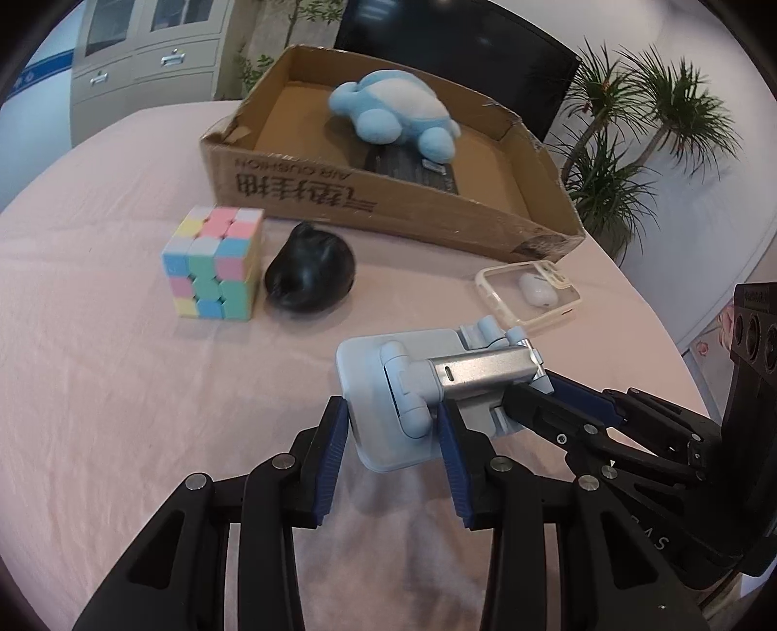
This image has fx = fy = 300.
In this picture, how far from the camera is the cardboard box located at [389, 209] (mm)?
The range from the camera to the cardboard box located at [389, 209] is 242 millimetres.

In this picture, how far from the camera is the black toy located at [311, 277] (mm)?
The range from the camera to the black toy located at [311, 277] is 173 millimetres.

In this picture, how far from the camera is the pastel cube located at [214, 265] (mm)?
The range from the camera to the pastel cube located at [214, 265] is 141 millimetres.

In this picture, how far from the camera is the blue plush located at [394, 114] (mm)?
The range from the camera to the blue plush located at [394, 114] is 257 millimetres.

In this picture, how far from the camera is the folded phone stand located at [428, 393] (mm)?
The range from the camera to the folded phone stand located at [428, 393] is 128 millimetres.

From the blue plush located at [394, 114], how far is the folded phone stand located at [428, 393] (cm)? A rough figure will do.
The vector from the blue plush located at [394, 114] to the folded phone stand located at [428, 393] has a length of 29 centimetres.

